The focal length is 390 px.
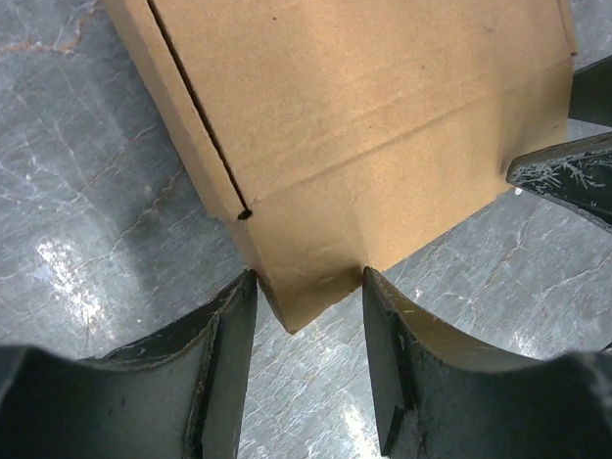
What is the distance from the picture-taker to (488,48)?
0.153 metres

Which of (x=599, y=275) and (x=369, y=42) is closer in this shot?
(x=369, y=42)

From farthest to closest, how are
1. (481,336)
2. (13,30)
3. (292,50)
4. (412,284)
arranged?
(481,336) > (412,284) > (13,30) > (292,50)

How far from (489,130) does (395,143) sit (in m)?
0.052

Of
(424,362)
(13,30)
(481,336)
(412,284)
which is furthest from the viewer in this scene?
(481,336)

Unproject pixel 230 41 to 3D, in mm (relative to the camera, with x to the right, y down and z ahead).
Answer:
(-22, -55, 113)

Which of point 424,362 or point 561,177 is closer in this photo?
point 424,362

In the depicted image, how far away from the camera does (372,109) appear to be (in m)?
0.133

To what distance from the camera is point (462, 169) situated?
0.521 feet

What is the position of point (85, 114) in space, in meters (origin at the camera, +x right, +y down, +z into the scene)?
(-0.086, -0.045, 0.150)

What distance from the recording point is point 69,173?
0.490ft

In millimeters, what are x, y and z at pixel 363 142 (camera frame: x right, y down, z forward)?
(20, -30, 133)

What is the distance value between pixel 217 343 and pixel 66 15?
14.0 centimetres

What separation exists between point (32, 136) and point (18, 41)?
0.111 ft

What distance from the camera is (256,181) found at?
11.9 cm

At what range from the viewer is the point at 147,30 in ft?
0.341

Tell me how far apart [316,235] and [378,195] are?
28 millimetres

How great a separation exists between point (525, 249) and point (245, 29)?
0.223m

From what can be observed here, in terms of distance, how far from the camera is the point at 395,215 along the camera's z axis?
14.8cm

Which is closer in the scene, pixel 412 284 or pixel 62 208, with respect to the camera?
pixel 62 208

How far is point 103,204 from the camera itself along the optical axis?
155 millimetres

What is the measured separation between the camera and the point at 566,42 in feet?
0.568

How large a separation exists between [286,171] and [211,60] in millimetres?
39
